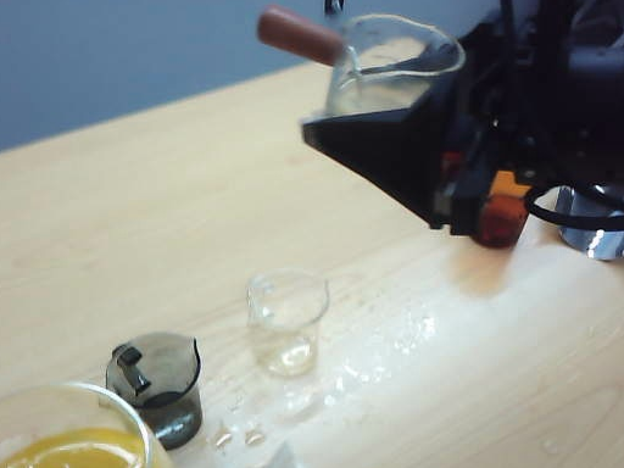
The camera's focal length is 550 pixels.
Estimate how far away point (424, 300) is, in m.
0.486
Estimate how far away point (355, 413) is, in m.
0.405
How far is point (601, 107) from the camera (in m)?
0.219
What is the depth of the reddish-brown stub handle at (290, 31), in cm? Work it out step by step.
True span: about 4.6 cm
Edges: (258, 20), (341, 49)
Span in pixels = sqrt((341 - 258)^2 + (49 - 20)^2) = 88 px
Depth = focal length * true span / span in pixels = 550 * 4.6 / 88 = 28.8 cm
